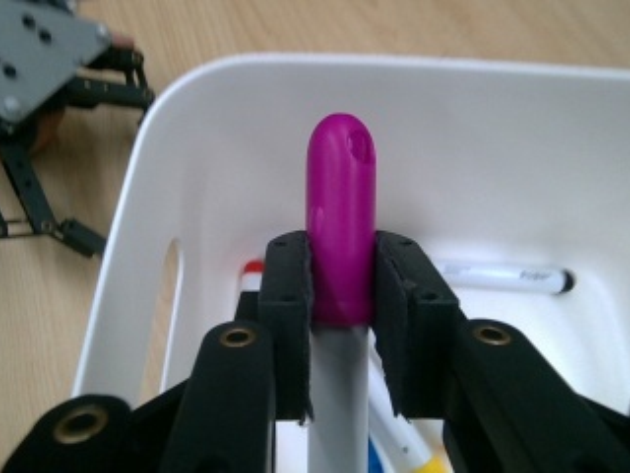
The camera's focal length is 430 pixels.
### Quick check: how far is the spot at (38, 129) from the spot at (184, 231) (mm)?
125

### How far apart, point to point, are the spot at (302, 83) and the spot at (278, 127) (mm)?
25

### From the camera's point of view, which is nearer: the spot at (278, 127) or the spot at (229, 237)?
spot at (278, 127)

